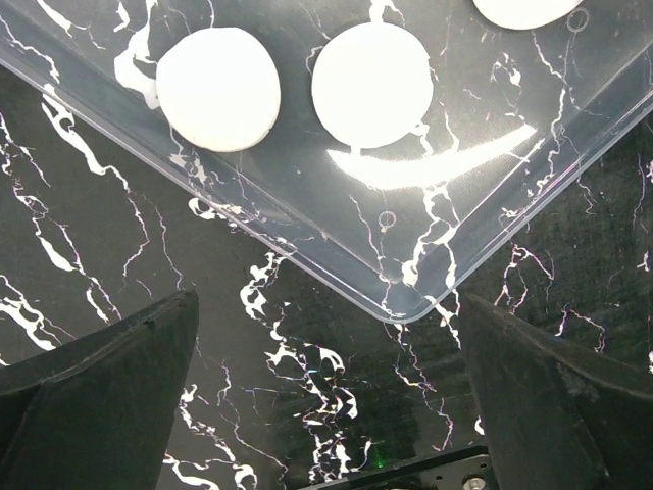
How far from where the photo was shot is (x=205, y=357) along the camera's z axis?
0.32 meters

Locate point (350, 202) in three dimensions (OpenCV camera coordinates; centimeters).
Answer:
(1.5, -2.5, 26.6)

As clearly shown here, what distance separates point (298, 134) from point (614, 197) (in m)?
0.20

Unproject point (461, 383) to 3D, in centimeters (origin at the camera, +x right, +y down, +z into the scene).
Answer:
(10.6, 10.8, 34.0)

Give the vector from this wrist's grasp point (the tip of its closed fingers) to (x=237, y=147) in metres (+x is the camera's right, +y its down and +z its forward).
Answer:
(-0.048, -0.071, 0.088)

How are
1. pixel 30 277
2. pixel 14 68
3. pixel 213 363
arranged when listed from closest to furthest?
pixel 14 68, pixel 30 277, pixel 213 363

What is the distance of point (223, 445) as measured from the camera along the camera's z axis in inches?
14.41

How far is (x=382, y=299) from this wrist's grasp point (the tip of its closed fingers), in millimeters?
157

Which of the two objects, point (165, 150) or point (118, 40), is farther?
point (165, 150)

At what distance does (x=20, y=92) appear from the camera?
0.23m

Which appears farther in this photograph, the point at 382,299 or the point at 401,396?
the point at 401,396

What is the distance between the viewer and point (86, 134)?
9.57 inches

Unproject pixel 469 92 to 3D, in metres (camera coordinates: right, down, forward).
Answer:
(0.078, -0.083, 0.238)

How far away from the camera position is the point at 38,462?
70 millimetres

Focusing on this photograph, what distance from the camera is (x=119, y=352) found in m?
0.10

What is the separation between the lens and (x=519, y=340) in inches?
3.99

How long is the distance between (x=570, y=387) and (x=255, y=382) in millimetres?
283

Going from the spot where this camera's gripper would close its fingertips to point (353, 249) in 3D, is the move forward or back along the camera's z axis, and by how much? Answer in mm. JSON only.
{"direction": "forward", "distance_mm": 132}

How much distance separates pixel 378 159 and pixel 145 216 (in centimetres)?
14.3

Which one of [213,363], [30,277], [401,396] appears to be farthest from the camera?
[401,396]

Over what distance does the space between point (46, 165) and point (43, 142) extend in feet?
0.04

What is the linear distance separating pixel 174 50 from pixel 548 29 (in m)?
0.19

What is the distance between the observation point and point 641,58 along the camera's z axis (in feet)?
0.76

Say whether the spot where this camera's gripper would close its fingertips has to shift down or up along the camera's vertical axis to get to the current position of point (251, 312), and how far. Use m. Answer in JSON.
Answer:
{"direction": "down", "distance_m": 0.027}

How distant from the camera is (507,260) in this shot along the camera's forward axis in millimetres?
289

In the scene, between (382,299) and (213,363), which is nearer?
(382,299)

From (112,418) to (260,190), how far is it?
181mm
